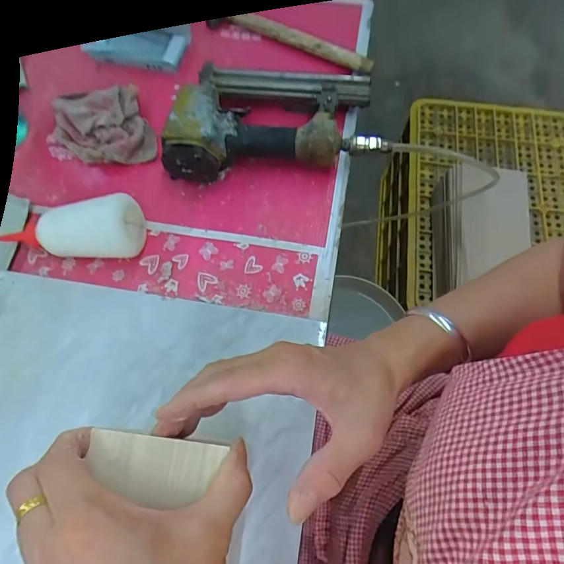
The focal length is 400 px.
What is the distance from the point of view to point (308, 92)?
49.0 cm

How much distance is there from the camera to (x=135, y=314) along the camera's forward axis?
1.319 ft

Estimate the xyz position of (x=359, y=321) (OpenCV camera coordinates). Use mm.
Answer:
(158, 80, 812)

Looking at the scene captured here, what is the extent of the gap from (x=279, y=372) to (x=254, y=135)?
301 mm

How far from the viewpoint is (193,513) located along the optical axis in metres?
0.209

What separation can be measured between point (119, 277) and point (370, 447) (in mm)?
324

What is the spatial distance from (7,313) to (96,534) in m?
0.303

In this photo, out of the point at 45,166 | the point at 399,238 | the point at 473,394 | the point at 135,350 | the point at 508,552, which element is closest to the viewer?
the point at 508,552

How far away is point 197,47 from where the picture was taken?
22.45 inches

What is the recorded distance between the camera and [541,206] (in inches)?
35.64

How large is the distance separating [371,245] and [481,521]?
99.3cm

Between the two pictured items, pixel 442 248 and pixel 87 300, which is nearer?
pixel 87 300

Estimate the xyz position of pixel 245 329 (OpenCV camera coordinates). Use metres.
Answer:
(-0.037, 0.048, 0.398)

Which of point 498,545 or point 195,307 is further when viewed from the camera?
point 195,307

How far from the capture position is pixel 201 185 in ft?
1.547

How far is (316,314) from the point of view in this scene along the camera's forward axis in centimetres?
41.3

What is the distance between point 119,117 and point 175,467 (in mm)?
417

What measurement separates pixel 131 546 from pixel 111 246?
290 millimetres

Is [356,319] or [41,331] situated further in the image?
[356,319]

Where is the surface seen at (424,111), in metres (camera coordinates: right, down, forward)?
(0.361, -0.432, 1.011)

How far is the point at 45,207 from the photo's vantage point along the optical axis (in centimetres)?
46.7

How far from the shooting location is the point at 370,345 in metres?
0.284

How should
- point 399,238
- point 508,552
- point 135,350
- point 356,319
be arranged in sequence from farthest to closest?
1. point 399,238
2. point 356,319
3. point 135,350
4. point 508,552
